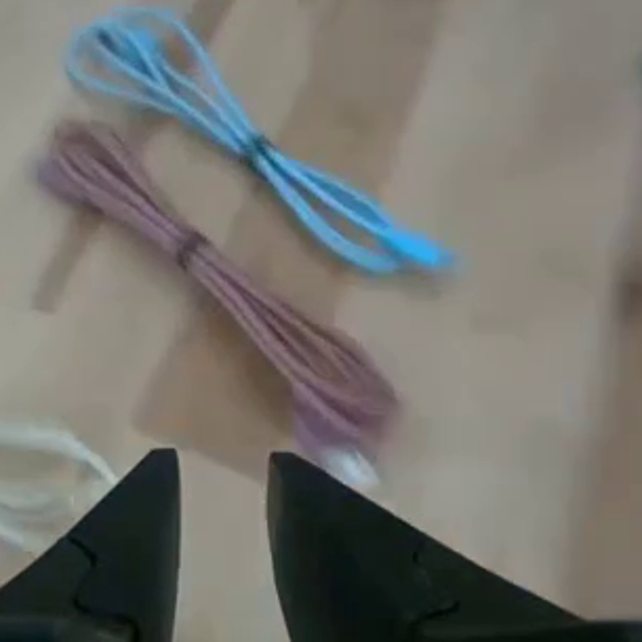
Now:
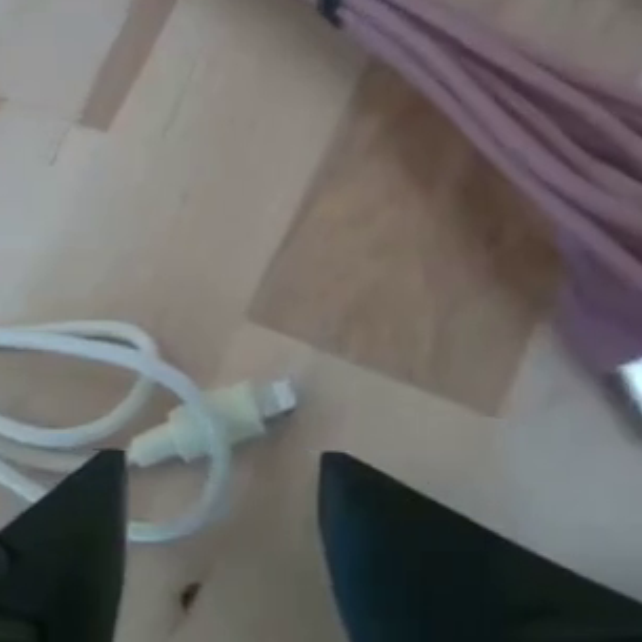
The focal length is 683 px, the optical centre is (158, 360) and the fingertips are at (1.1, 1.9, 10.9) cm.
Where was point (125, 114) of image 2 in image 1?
[59, 305]
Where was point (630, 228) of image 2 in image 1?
[319, 387]
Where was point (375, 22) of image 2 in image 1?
[204, 272]
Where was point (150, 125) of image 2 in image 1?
[75, 312]
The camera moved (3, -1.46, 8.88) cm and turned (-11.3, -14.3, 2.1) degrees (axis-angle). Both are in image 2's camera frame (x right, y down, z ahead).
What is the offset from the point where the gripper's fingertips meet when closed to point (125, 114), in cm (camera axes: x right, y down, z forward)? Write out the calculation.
Match in image 1: (59, 305)
Lens distortion: small
With the camera's turn undone = (59, 305) rotated by (11.3, 14.3, -2.1) degrees = (226, 166)
Parallax in x = 226 - 125 = 101 px
Pixels from centre = 226 - 158 = 68 px
Depth = (focal length * move right - pixels from centre * move ahead) / parallax = (683 * 3 - 68 * 8.88) / 101 = (2049 - 603.84) / 101 = 1445.16 / 101 = 14.3 cm
Right of the camera = (x - centre x) * depth / focal length = (125 - 158) * 14.3 / 683 = -0.7 cm
Down from the camera = (y - centre y) * depth / focal length = (114 - 360) * 14.3 / 683 = -5.2 cm
Offset = (right, down, depth) - fingertips = (-0.7, -5.2, 14.3) - (1.1, 1.9, 10.9) = (-1.8, -7.1, 3.4) cm
Would the fingertips close on that exact spot? no
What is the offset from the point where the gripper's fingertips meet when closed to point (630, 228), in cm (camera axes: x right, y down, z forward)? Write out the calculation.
Match in image 1: (319, 387)
Lens distortion: small
With the camera's turn undone = (319, 387) rotated by (11.3, 14.3, -2.1) degrees = (517, 237)
Parallax in x = 517 - 630 = -113 px
Pixels from centre = 517 - 158 = 359 px
Depth = (focal length * move right - pixels from centre * move ahead) / parallax = (683 * 3 - 359 * 8.88) / (-113) = (2049 - 3187.92) / (-113) = -1138.92 / (-113) = 10.1 cm
Right of the camera = (x - centre x) * depth / focal length = (630 - 158) * 10.1 / 683 = 7.0 cm
Down from the camera = (y - centre y) * depth / focal length = (228 - 360) * 10.1 / 683 = -2.0 cm
Offset = (right, down, depth) - fingertips = (7.0, -2.0, 10.1) - (1.1, 1.9, 10.9) = (5.9, -3.9, -0.8) cm
Would the fingertips close on that exact spot? no
